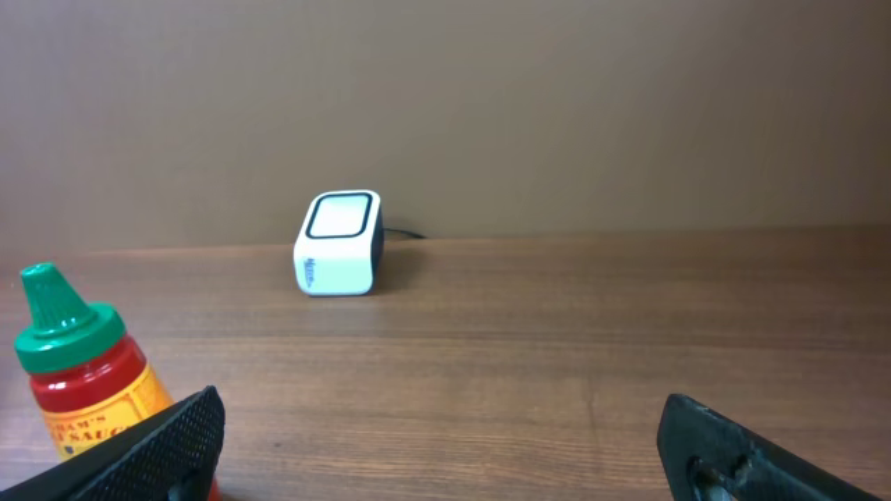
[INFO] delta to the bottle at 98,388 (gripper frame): Left: 15.7 cm; down: 7.1 cm; forward: 8.6 cm
